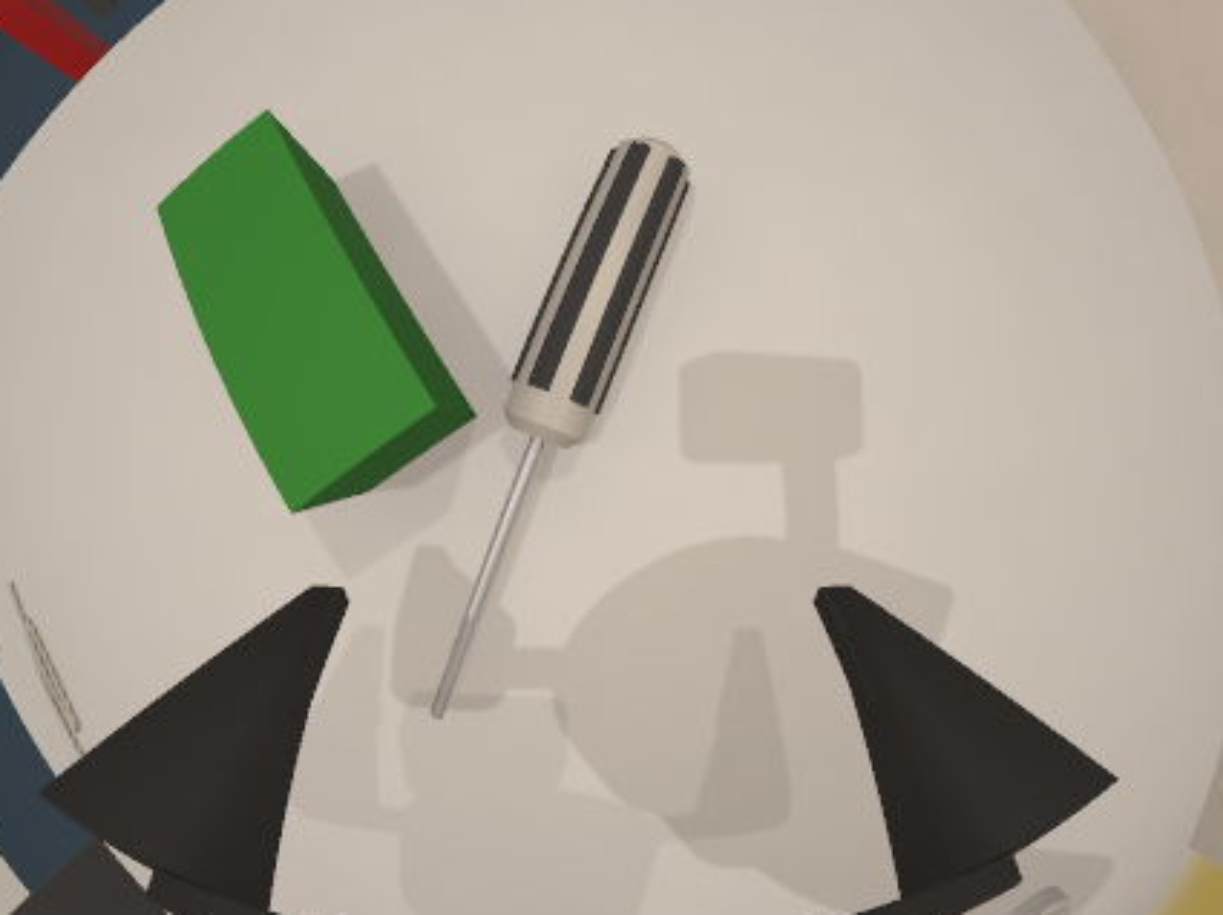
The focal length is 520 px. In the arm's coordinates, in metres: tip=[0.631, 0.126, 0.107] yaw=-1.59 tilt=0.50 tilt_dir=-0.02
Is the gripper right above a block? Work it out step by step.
Block: at (306, 320)
Going straight down, the gripper lands at: (580, 559)
Gap right in the image ≈ -0.052 m
Gap up in the image ≈ 0.054 m
Image right, in the arm's axes = (cos(yaw), sin(yaw)) = (cos(-1.59), sin(-1.59)) = (-0.019, -1.000)
Image up, in the arm's axes = (-sin(yaw), cos(yaw)) = (1.000, -0.019)
Move = gap right * image right + gap up * image up = -0.052 * (-0.019, -1.000) + 0.054 * (1.000, -0.019) = (0.055, 0.051) m
Goal = tip + move = (0.631, 0.126) + (0.055, 0.051) = (0.686, 0.177) m
Distance to move = sqrt(0.055^2 + 0.051^2) = 0.075 m
Lined up (within 0.02 m)? 0.075 >= 0.02, so no
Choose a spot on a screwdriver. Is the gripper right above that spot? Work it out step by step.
Screwdriver: at (582, 329)
Going straight down, the gripper lands at: (580, 559)
Gap right in the image ≈ 0.000 m
Gap up in the image ≈ 0.055 m
Image right, in the arm's axes = (cos(yaw), sin(yaw)) = (cos(-1.59), sin(-1.59)) = (-0.019, -1.000)
Image up, in the arm's axes = (-sin(yaw), cos(yaw)) = (1.000, -0.019)
Move = gap right * image right + gap up * image up = 0.000 * (-0.019, -1.000) + 0.055 * (1.000, -0.019) = (0.055, -0.001) m
Goal = tip + move = (0.631, 0.126) + (0.055, -0.001) = (0.686, 0.125) m
Distance to move = sqrt(0.055^2 + (-0.001)^2) = 0.055 m
Lined up (within 0.02 m)? 0.055 >= 0.02, so no
